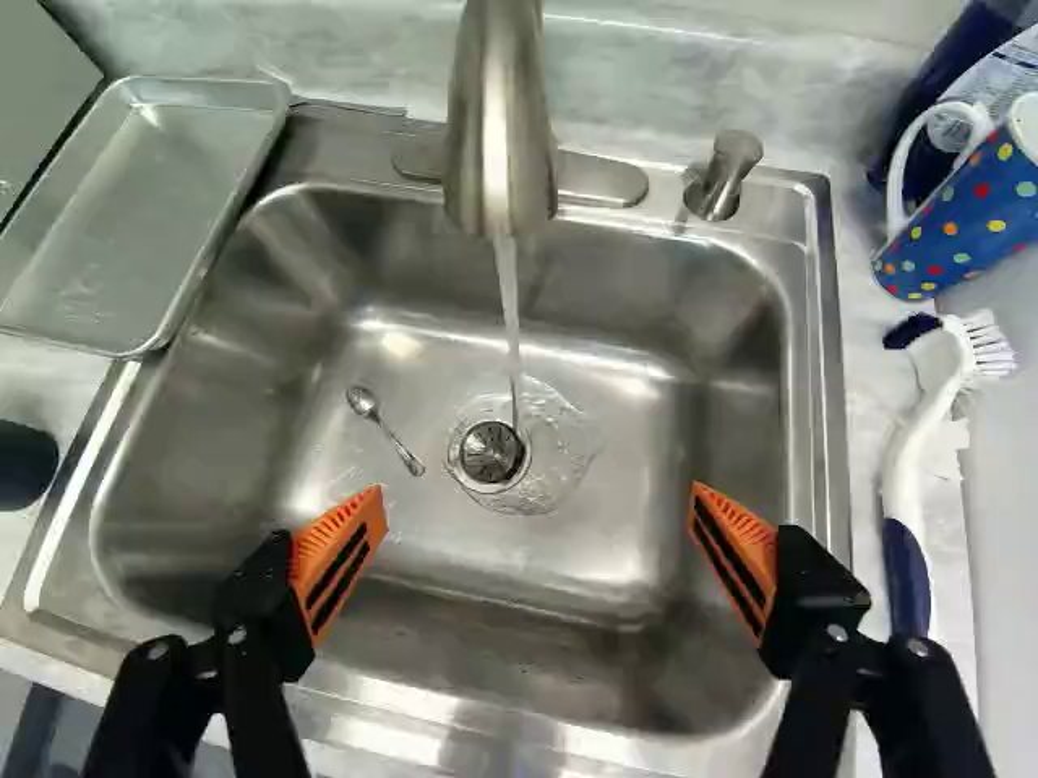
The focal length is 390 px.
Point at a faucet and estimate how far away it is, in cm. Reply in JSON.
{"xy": [498, 154], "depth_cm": 15.8}
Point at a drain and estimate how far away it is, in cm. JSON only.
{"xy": [492, 457], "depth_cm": 53.3}
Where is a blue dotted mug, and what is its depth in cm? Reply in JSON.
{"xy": [931, 255], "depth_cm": 30.3}
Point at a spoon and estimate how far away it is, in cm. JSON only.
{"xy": [362, 397], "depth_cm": 53.7}
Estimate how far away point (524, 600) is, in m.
0.465
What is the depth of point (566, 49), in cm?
35.2
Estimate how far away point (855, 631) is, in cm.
10.6
